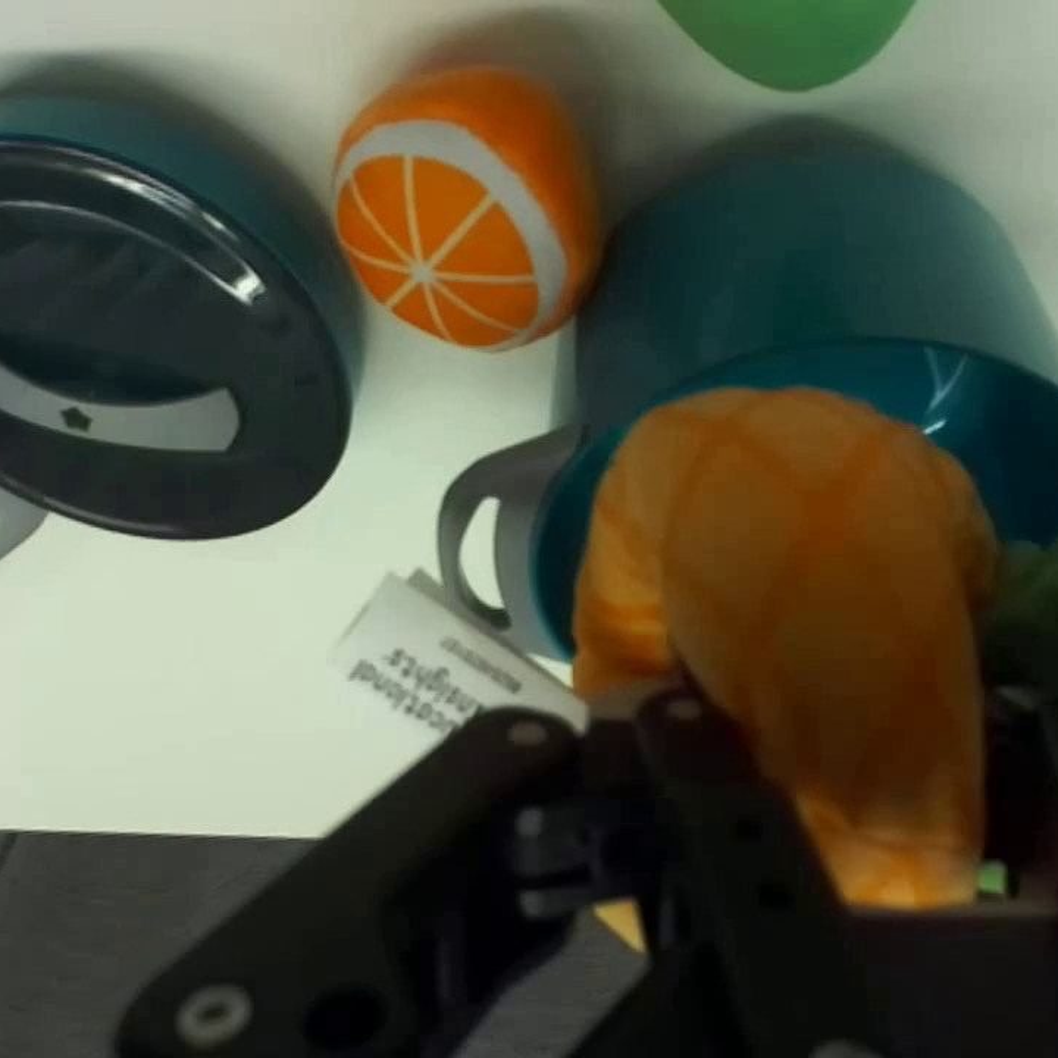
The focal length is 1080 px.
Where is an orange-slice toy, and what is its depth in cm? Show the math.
Position in the image: (457, 206)
Edge pixels: (428, 73), (503, 349)
Span in pixels = sqrt((503 - 428)^2 + (349 - 73)^2) = 286 px
Physical span: about 5.4 cm
Depth = focal length * physical span / span in pixels = 1080 * 5.4 / 286 = 20.4 cm
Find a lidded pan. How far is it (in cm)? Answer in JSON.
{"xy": [105, 324], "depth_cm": 23.1}
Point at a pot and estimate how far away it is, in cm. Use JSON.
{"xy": [826, 265], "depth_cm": 18.8}
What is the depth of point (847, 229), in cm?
19.8
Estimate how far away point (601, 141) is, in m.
0.231
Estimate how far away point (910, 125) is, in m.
0.226
